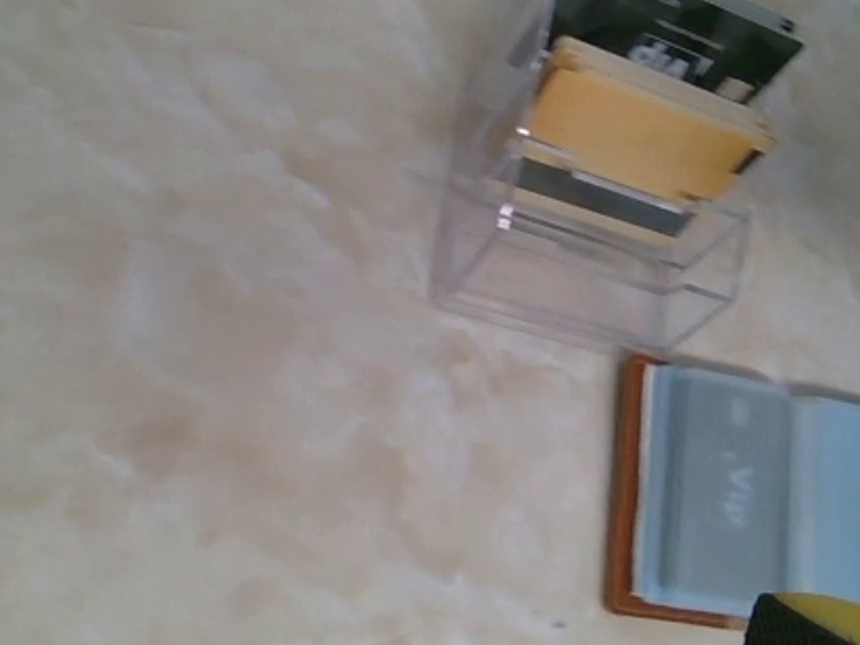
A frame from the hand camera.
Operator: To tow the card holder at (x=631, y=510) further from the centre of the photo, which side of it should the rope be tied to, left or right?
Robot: right
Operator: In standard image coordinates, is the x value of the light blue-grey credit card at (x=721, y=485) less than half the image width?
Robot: no
